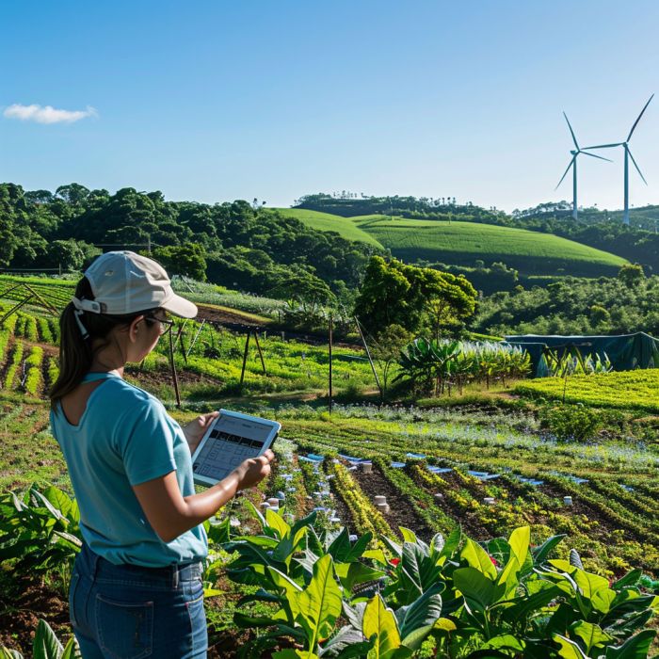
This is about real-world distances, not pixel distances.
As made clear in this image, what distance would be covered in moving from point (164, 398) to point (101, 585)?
42.0ft

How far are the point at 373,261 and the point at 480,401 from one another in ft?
31.5

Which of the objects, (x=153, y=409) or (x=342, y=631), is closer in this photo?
(x=153, y=409)

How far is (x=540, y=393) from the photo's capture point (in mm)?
14641

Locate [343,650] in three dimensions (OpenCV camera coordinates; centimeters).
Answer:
(4, 86, 202)

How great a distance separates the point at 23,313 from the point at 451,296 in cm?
1128

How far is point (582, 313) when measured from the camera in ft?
112

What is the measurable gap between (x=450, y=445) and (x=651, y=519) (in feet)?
12.6

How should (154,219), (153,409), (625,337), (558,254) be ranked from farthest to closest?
(558,254), (154,219), (625,337), (153,409)

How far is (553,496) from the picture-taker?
6898mm

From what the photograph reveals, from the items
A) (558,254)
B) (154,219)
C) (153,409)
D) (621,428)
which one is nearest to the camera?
(153,409)

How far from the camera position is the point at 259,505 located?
19.9 feet

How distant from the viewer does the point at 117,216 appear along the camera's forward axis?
3503 cm

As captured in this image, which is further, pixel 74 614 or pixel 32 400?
pixel 32 400

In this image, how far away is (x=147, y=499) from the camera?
150 cm

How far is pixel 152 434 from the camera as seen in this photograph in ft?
4.90

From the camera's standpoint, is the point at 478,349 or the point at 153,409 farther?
the point at 478,349

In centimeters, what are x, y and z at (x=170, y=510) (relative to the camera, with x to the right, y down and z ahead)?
(-32, 36, 152)

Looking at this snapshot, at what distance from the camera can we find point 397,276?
71.8 ft

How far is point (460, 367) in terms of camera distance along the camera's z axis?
51.2 feet

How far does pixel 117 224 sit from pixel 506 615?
3422 centimetres

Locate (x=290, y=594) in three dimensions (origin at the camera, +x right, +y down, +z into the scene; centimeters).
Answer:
(-11, 75, 214)

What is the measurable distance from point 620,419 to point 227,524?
34.8 feet
